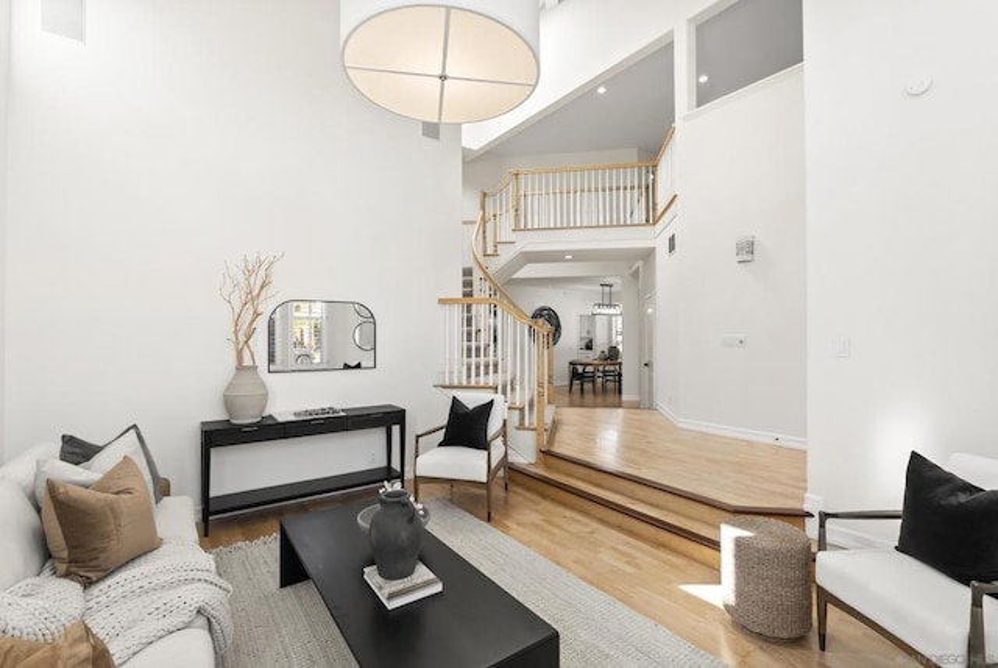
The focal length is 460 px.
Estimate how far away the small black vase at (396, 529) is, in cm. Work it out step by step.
Opposite edges: (396, 489), (396, 580)
Physical span ≈ 38.3 cm
Apparent span = 580 - 489 = 91 px
Distance = focal length · physical span / apparent span = 460 · 38.3 / 91 = 193.6 cm
